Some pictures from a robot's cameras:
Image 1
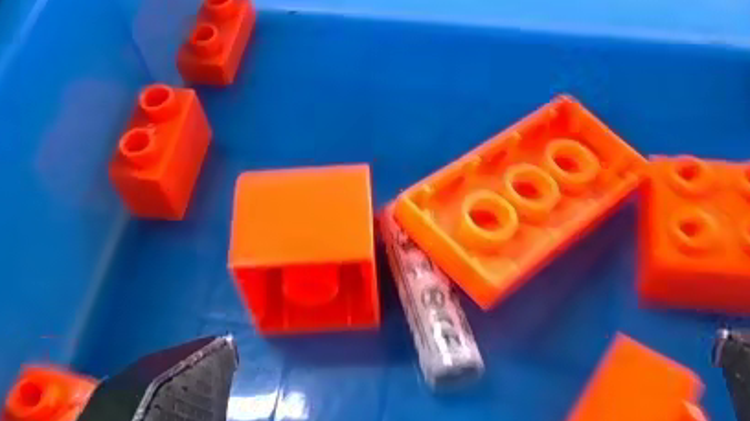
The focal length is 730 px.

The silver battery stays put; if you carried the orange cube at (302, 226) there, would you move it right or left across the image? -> right
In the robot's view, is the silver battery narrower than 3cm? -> yes
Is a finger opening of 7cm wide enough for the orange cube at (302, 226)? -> yes
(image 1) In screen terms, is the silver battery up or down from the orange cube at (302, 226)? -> down
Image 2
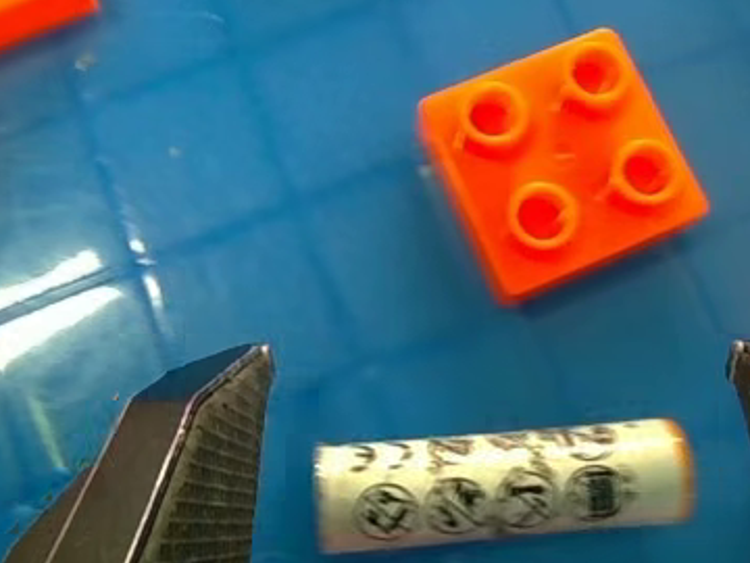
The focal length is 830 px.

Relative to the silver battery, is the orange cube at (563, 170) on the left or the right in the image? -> right
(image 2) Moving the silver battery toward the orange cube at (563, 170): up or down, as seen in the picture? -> up
